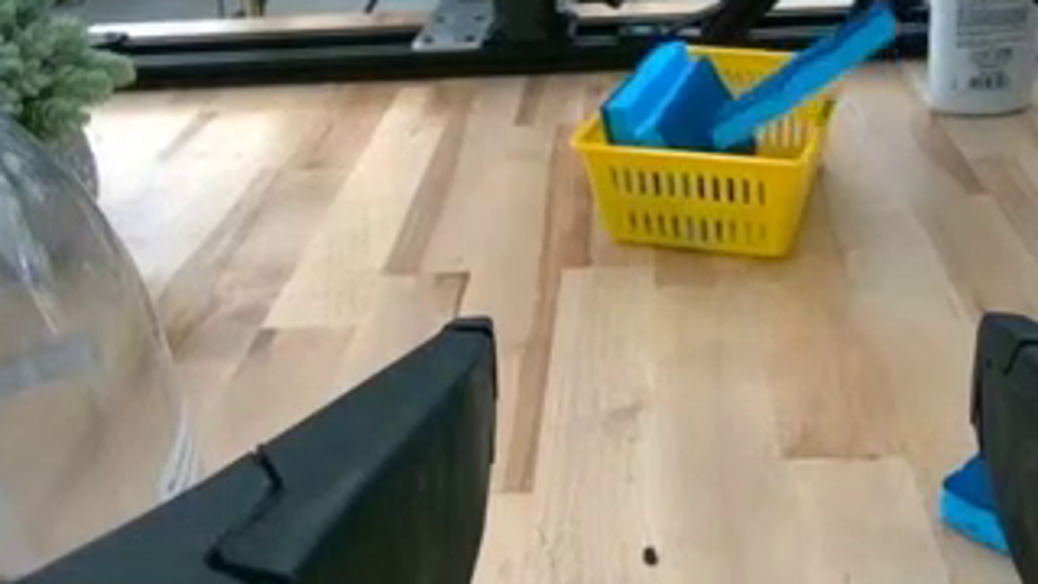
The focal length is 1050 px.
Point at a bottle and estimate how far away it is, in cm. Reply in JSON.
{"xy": [984, 14], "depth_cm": 63.3}
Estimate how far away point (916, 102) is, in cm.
68.6
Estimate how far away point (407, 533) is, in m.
0.077
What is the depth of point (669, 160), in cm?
49.3
